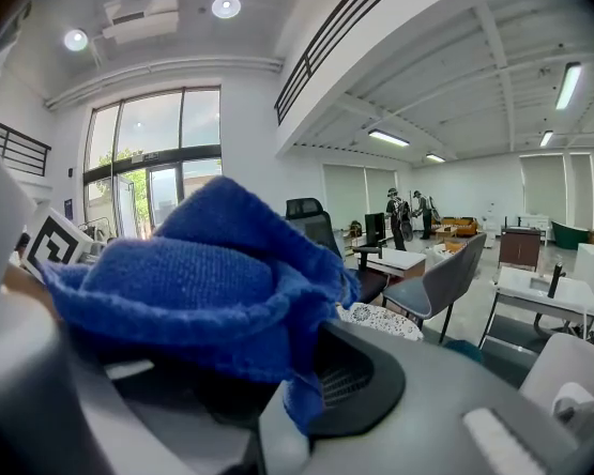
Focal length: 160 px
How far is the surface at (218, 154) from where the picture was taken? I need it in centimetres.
316.8 centimetres
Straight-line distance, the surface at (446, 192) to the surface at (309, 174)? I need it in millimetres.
4348 millimetres
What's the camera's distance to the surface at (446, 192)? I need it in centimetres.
380.7 centimetres
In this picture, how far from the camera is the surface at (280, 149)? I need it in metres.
3.027 metres
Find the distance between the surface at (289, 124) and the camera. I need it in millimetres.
2427 millimetres
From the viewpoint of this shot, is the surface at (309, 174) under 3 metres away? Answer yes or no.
No
